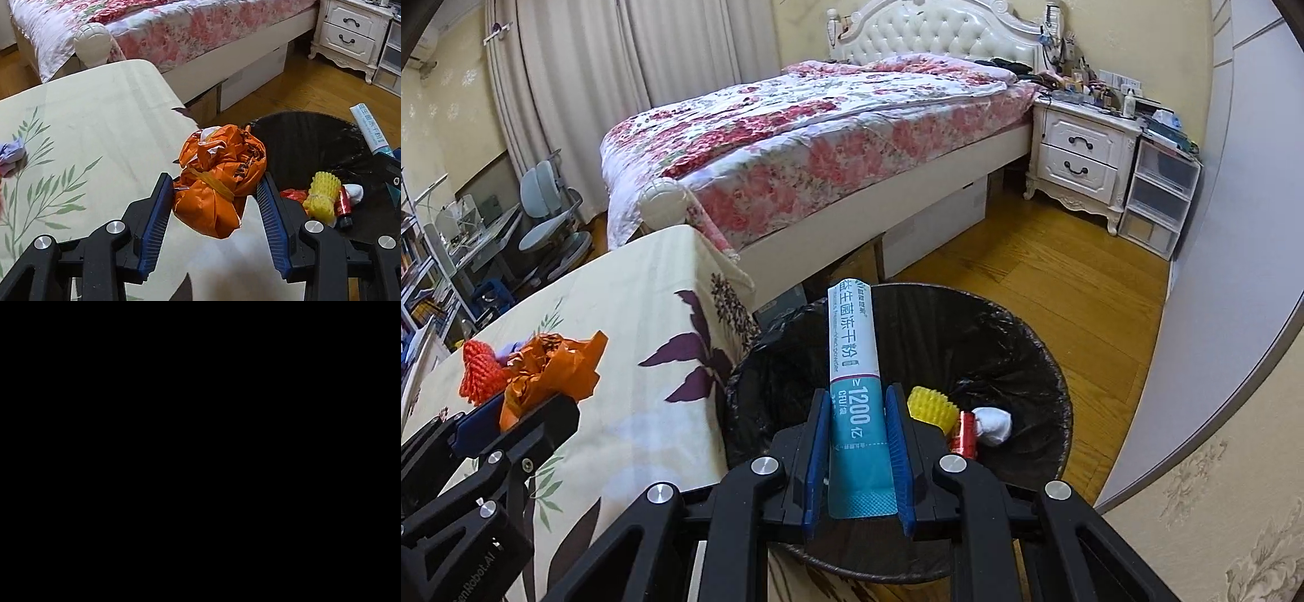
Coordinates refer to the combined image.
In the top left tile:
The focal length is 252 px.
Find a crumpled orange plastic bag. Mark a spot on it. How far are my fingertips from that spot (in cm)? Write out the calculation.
Where the fingertips would meet: at (215, 183), depth ≈ 13.1 cm
Crumpled orange plastic bag: at (220, 177), depth ≈ 10.5 cm
Ahead = object depth - fingertip depth = 10.5 - 13.1 = -2.6 cm
Right of the fingertips ≈ 0.2 cm
Down from the fingertips ≈ -1.0 cm
Total distance = √(ahead² + right² + down²) = √((-2.6)² + 0.2² + (-1.0)²) = 2.8 cm
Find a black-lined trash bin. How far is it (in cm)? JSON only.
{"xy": [301, 128], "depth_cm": 40.1}
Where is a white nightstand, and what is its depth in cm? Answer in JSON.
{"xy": [349, 34], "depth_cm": 154.9}
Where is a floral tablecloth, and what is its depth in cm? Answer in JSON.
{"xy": [86, 116], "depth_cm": 26.8}
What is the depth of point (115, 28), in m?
0.59
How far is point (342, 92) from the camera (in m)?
1.53
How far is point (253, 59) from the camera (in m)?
1.22
